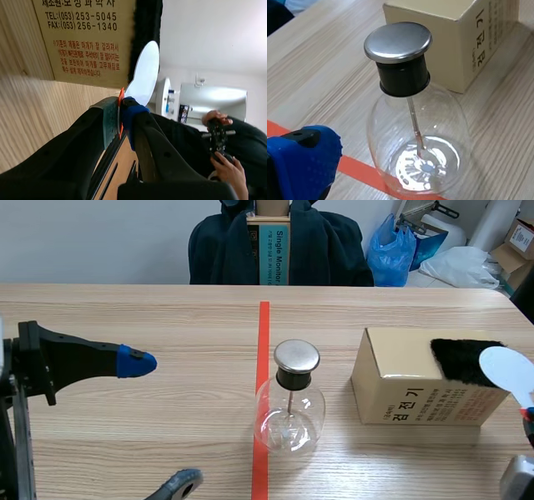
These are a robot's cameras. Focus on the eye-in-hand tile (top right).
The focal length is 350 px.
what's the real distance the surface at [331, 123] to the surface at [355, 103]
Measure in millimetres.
40
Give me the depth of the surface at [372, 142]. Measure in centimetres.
30.5
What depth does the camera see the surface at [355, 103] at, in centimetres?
45.0
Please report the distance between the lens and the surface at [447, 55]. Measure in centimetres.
39.3
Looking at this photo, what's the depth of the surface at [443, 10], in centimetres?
36.8
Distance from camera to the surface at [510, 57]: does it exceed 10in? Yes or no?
yes
